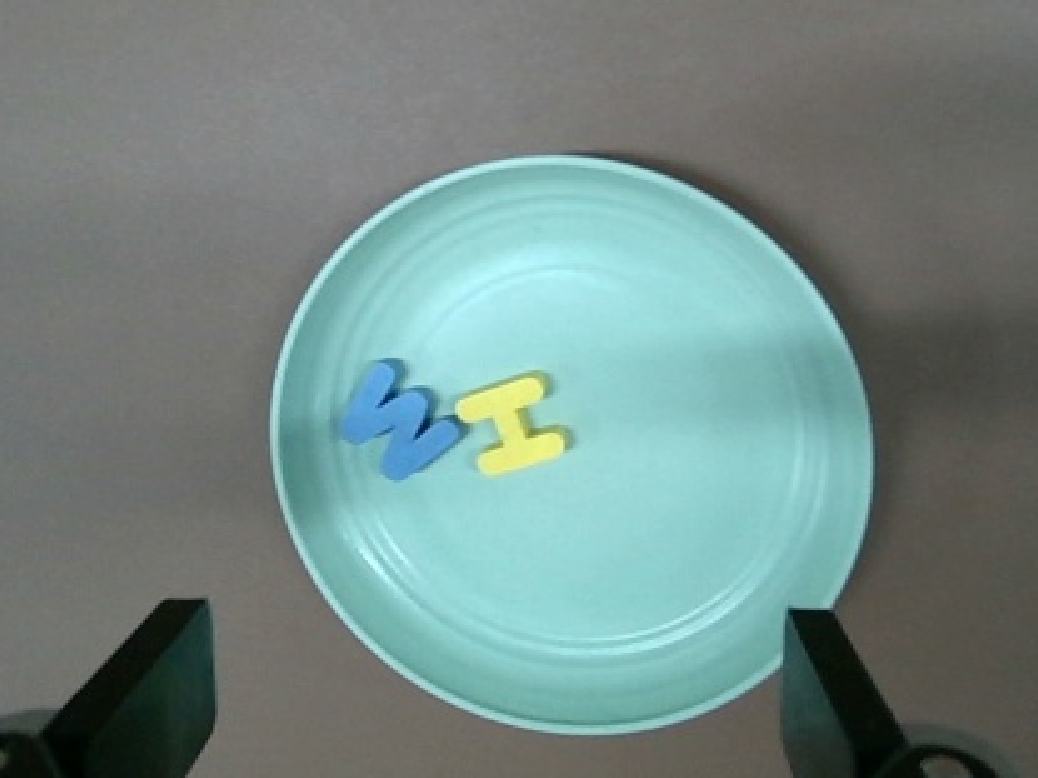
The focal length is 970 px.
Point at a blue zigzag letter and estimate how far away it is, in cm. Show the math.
Pixel: (378, 411)
Edge pixels: (358, 387), (433, 460)
Apparent span = sqrt((433 - 358)**2 + (460 - 387)**2) = 105 px
Actual span ~ 3.7 cm
Depth = focal length * actual span / apparent span = 970 * 3.7 / 105 = 34.2 cm
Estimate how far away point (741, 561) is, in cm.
33.2
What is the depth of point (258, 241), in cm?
34.8
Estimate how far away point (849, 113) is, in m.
0.307
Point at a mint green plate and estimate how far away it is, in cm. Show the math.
Pixel: (599, 591)
Edge pixels: (273, 444), (869, 444)
Apparent span = 869 - 273 = 596 px
Actual span ~ 19.8 cm
Depth = focal length * actual span / apparent span = 970 * 19.8 / 596 = 32.2 cm
